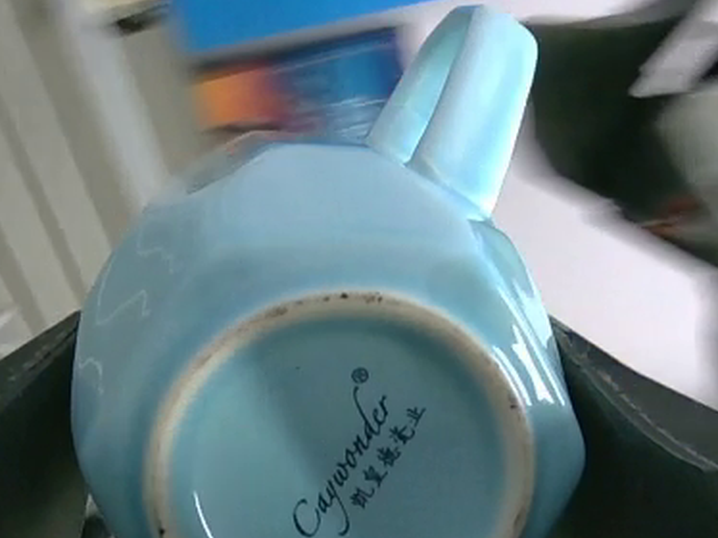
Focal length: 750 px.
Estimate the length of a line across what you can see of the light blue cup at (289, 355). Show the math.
True size ≈ 6.5 cm
Edge pixels: (75, 381), (548, 324)
Size in the image = √((548 − 75)² + (381 − 324)²) = 476 px
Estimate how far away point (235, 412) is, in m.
0.090
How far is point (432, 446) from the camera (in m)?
0.092
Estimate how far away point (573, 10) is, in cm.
65.0
